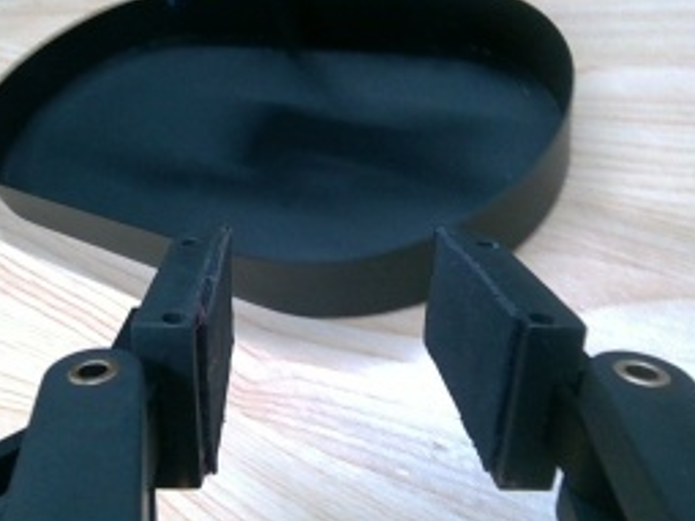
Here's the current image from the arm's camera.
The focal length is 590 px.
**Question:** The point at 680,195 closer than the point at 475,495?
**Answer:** no

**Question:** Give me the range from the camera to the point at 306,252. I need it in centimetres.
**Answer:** 21.3

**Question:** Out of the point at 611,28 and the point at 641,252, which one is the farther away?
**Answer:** point at 611,28

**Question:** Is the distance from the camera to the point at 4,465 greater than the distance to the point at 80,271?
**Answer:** no

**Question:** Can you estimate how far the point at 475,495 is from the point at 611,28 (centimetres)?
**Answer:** 20.1

